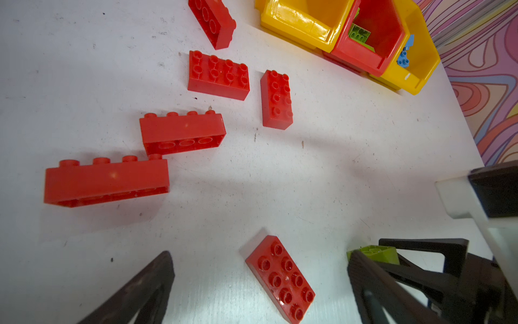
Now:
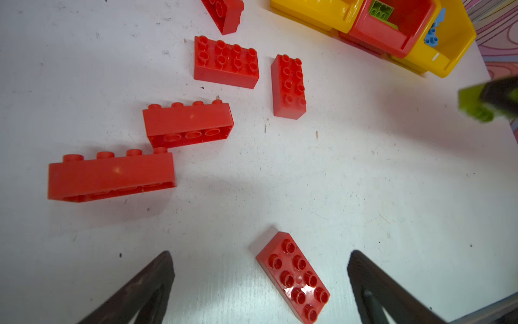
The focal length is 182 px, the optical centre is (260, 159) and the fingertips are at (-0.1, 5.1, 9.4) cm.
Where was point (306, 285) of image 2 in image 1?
[292, 285]
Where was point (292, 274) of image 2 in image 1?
[280, 275]
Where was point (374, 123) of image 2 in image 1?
[354, 134]
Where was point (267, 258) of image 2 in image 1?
[256, 260]
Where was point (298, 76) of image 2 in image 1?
[286, 90]
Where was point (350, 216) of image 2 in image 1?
[333, 220]
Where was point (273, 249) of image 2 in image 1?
[262, 252]
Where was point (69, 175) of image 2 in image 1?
[65, 179]
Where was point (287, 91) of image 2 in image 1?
[276, 103]
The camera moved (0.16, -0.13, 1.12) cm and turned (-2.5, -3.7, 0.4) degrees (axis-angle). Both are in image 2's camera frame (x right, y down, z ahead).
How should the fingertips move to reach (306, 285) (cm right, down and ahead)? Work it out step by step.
In image 1: (292, 285)
Lens distortion: small
Without the rotation = (292, 285) rotated by (2.5, 3.7, -0.4) degrees = (304, 275)
Parallax in y = 275 - 285 = -10 px
Pixels from centre = 275 - 159 = 116 px
Depth = (focal length * move down - pixels from centre * move ahead) / parallax = (182 * (-0.13) - 116 * 1.12) / (-10) = (-23.66 - 129.92) / (-10) = -153.58 / (-10) = 15.4 cm
Right of the camera ≈ 3.9 cm
Down from the camera ≈ 10.0 cm
From the fingertips = (right, down, depth) - fingertips = (3.9, 10.0, 15.4) - (-0.1, 5.1, 9.4) = (4.0, 4.9, 6.0) cm
Would closing now pinch that exact spot? no
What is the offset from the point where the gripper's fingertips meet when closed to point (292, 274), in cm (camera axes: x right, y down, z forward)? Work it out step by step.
In image 1: (280, 275)
Lens distortion: small
Without the rotation = (280, 275) rotated by (2.5, 3.7, -0.4) degrees = (292, 265)
Parallax in y = 265 - 274 = -9 px, too small to triangulate
Estimated depth ≈ 15.1 cm
Right of the camera ≈ 2.7 cm
Down from the camera ≈ 9.0 cm
From the fingertips = (right, down, depth) - fingertips = (2.7, 9.0, 15.1) - (-0.1, 5.1, 9.4) = (2.8, 3.9, 5.7) cm
Would closing now pinch that exact spot? no
